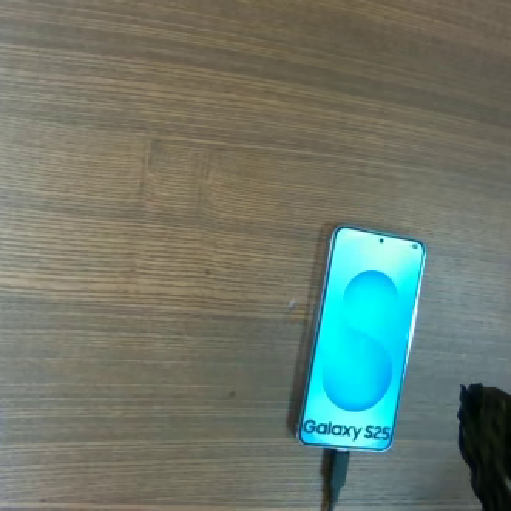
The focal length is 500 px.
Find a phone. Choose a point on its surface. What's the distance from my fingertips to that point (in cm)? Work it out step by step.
Where the fingertips would meet: pixel (231, 411), depth ≈ 9.5 cm
Phone: pixel (368, 304), depth ≈ 33.4 cm
Ahead = object depth − fingertip depth = 33.4 − 9.5 = 23.9 cm
Right of the fingertips ≈ 8.9 cm
Down from the fingertips ≈ 1.3 cm
Straight-line distance = √(ahead² + right² + down²) = √(23.9² + 8.9² + 1.3²) = 25.5 cm
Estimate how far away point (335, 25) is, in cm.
33.5
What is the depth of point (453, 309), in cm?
36.1
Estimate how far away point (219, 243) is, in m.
0.316
